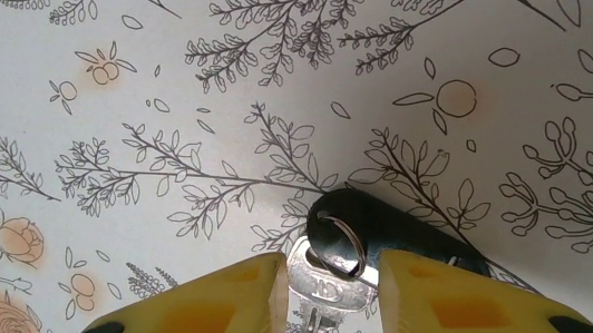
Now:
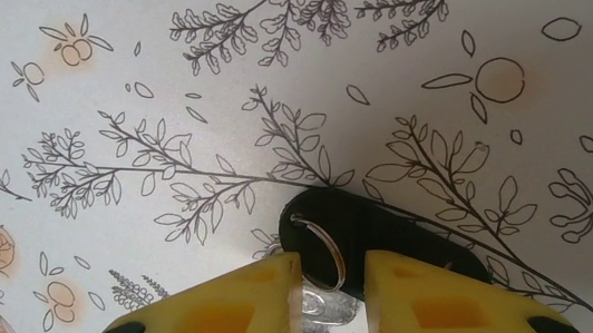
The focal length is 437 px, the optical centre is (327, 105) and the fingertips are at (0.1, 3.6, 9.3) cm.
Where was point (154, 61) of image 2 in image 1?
[171, 81]
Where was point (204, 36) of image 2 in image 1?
[213, 60]
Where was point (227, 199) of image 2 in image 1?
[231, 199]
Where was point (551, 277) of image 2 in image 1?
[504, 266]
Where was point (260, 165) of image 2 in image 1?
[259, 169]
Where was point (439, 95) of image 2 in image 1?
[407, 110]
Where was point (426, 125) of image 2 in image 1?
[397, 135]
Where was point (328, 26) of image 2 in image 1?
[315, 53]
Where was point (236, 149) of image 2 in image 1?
[239, 156]
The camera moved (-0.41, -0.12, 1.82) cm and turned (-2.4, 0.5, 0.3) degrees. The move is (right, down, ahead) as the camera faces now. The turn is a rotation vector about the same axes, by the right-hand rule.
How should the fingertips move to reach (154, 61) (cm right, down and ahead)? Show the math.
Match in image 1: (171, 81)
Lens distortion: small
With the camera's turn undone = (171, 81) rotated by (2.4, -0.5, -0.3) degrees = (166, 63)
Disparity in x = 166 - 154 = 12 px
Pixels from centre = 166 - 327 = -161 px
Depth = (focal length × move right - pixels from centre × move ahead) / disparity = (437 × (-0.41) - (-161) × 1.82) / 12 = (-179.17 - (-293.02)) / 12 = 113.85 / 12 = 9.5 cm
Right of the camera = (x - centre x) × depth / focal length = (154 - 327) × 9.5 / 437 = -3.8 cm
Down from the camera = (y - centre y) × depth / focal length = (61 - 105) × 9.5 / 437 = -1.0 cm
From the fingertips = (right, down, depth) - fingertips = (-3.8, -1.0, 9.5) - (0.1, 3.6, 9.3) = (-3.9, -4.6, 0.2) cm
Would closing now pinch that exact spot? no
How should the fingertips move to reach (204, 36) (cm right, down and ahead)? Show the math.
Match in image 1: (213, 60)
Lens distortion: small
With the camera's turn undone = (213, 60) rotated by (2.4, -0.5, -0.3) degrees = (208, 42)
Disparity in y = 42 - 36 = 6 px, too small to triangulate
Estimated depth ≈ 9.4 cm
Right of the camera = (x - centre x) × depth / focal length = (204 - 327) × 9.4 / 437 = -2.6 cm
Down from the camera = (y - centre y) × depth / focal length = (36 - 105) × 9.4 / 437 = -1.5 cm
From the fingertips = (right, down, depth) - fingertips = (-2.6, -1.5, 9.4) - (0.1, 3.6, 9.3) = (-2.7, -5.1, 0.1) cm
Would closing now pinch that exact spot? no
